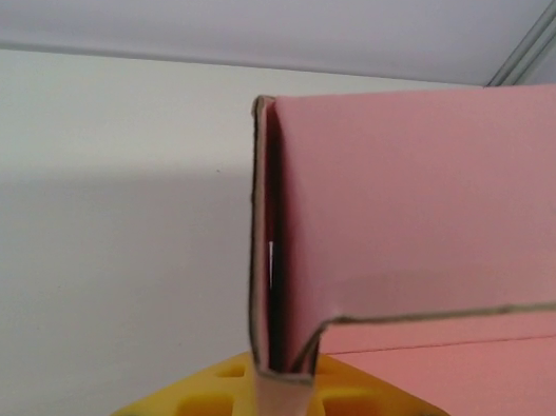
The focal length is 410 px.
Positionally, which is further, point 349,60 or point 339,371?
point 349,60

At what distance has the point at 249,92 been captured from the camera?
0.458 meters

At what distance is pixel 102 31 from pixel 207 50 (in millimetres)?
119

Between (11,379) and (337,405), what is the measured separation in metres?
0.219

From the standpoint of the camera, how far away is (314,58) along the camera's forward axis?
0.598 meters

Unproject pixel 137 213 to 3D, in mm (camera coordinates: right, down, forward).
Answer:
(-104, 4, 308)

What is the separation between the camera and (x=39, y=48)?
1.350 ft

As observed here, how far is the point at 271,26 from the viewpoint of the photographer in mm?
538

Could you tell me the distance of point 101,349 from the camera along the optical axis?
0.778ft

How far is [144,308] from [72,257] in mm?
59

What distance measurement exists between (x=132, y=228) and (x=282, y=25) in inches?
14.50

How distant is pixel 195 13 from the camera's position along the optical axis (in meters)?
0.491

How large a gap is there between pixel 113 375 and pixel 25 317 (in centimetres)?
6.2

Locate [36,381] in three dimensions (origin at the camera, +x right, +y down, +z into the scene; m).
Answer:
(-0.129, 0.093, 0.216)

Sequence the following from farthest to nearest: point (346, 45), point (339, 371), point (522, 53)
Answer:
point (522, 53) → point (346, 45) → point (339, 371)

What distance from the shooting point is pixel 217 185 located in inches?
13.82

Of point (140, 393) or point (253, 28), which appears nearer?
point (140, 393)

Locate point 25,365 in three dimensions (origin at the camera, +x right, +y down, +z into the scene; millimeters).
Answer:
(-137, 86, 220)

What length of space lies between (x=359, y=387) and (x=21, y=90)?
0.392 m

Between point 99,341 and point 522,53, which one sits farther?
point 522,53

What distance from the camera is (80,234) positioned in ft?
0.925

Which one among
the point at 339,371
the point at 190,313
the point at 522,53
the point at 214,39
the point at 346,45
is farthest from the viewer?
the point at 522,53

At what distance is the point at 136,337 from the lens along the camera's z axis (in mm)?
248
